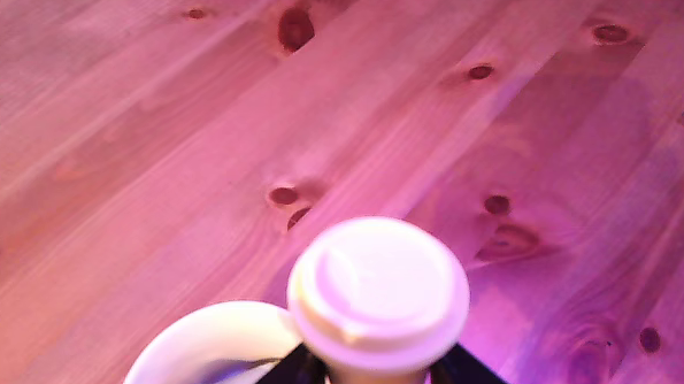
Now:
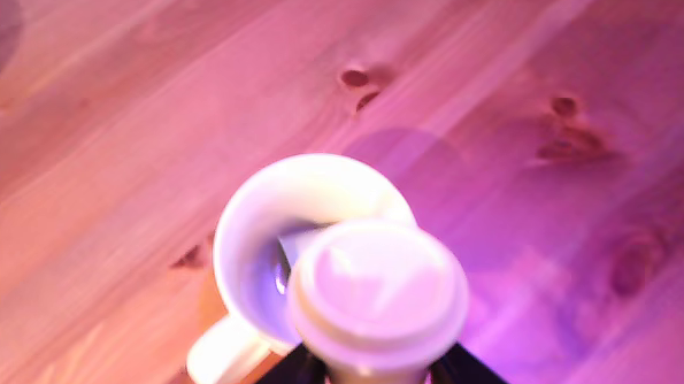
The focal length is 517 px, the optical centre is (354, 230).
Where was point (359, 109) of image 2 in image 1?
[290, 227]
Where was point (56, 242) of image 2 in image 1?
out of view
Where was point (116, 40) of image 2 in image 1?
[33, 181]
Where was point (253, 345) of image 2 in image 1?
out of view
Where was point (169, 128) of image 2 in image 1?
[88, 268]
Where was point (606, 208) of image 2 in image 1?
[553, 308]
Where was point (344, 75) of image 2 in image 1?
[272, 193]
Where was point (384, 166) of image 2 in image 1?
hidden
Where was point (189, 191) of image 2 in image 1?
[109, 337]
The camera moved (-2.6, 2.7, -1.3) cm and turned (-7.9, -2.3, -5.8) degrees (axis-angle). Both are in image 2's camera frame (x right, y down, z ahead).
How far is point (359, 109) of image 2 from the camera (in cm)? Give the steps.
Match in image 1: (290, 227)
Lens distortion: small
With the camera's turn undone = (290, 227) rotated by (7.9, 2.3, 5.8) degrees = (315, 150)
Parallax in x = 315 − 359 = -44 px
Pixels from centre = 315 − 354 = -39 px
Depth = (focal length × move right − pixels from centre × move ahead) / parallax = (517 × (-2.6) − (-39) × (-1.3)) / (-44) = (-1344.2 − 50.7) / (-44) = -1394.9 / (-44) = 31.7 cm
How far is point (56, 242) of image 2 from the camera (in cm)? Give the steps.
Match in image 1: out of view, so can't triangulate
Depth ≈ 28.1 cm
